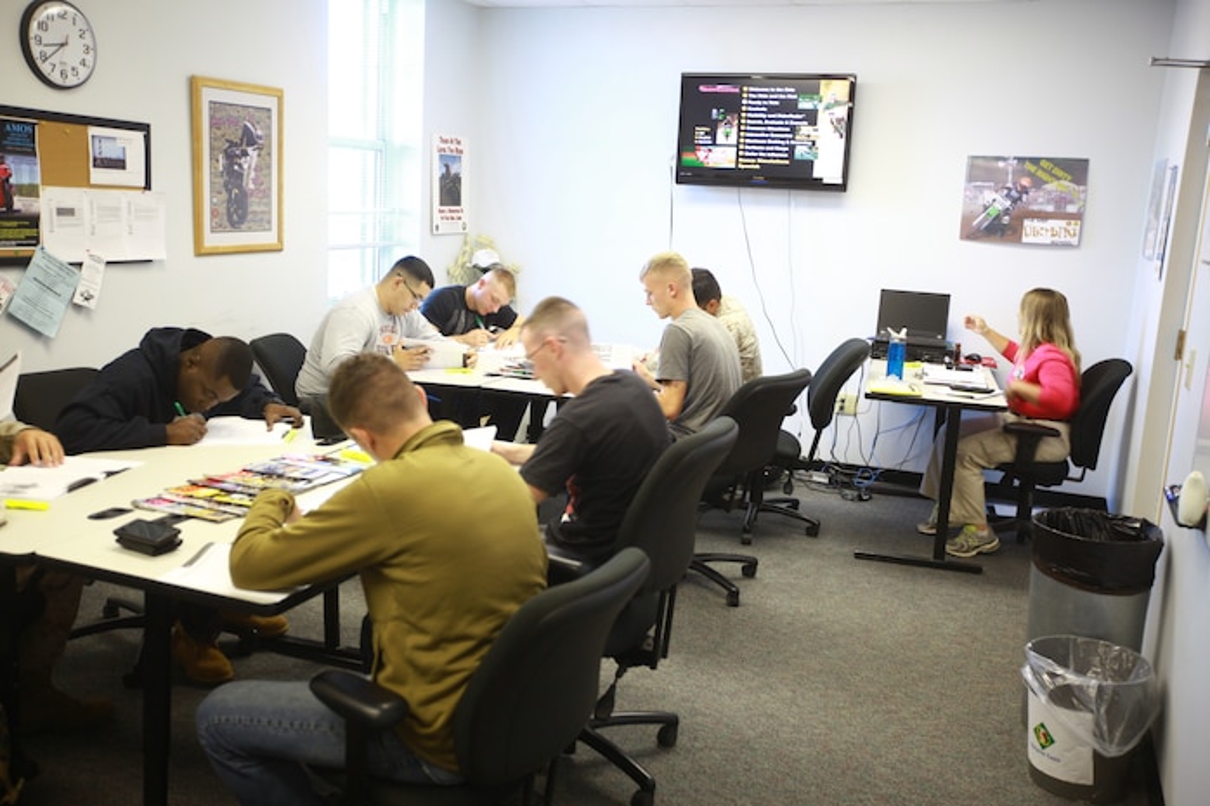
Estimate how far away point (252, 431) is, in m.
3.223
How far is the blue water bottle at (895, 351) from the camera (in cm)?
511.7
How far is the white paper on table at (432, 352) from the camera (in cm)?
485.5
